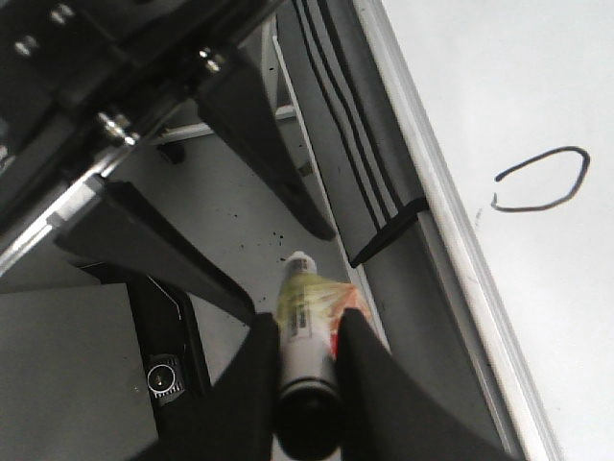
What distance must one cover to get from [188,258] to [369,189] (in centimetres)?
36.5

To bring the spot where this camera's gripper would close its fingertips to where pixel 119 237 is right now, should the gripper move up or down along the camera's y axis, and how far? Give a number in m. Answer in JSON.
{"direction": "up", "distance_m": 0.027}

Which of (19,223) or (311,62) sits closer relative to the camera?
(19,223)

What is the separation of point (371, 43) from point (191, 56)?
0.207 meters

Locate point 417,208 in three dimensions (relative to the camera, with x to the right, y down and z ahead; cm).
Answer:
(9.3, -1.0, 41.0)

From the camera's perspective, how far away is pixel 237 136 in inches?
5.98

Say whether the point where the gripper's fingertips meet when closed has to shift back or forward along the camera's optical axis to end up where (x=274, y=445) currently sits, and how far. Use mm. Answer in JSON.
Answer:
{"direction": "back", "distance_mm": 26}

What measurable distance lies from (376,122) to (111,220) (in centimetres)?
33.6

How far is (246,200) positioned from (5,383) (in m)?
0.724

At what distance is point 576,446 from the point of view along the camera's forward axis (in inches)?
9.72

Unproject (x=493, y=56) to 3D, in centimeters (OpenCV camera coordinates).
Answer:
(10.2, -9.2, 26.6)

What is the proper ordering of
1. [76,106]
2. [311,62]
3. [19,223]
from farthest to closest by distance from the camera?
[311,62] → [19,223] → [76,106]

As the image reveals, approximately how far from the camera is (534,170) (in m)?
0.254

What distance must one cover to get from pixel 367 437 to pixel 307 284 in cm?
8.2

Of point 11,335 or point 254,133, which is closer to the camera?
point 254,133

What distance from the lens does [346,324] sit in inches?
4.09

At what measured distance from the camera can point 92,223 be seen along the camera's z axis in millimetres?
141

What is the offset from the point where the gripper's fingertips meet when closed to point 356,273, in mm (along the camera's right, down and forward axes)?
(65, 44, 559)

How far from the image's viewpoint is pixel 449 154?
0.952 ft

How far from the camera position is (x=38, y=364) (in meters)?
0.610

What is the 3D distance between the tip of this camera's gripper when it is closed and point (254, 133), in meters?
0.073

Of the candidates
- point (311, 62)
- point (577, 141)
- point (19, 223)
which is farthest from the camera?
point (311, 62)

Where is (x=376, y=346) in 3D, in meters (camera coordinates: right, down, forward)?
(0.013, 0.025, 0.094)

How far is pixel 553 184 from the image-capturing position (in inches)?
9.75

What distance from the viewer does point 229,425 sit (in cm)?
6.9

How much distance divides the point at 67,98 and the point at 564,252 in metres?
0.235

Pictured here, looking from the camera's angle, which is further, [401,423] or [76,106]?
[76,106]
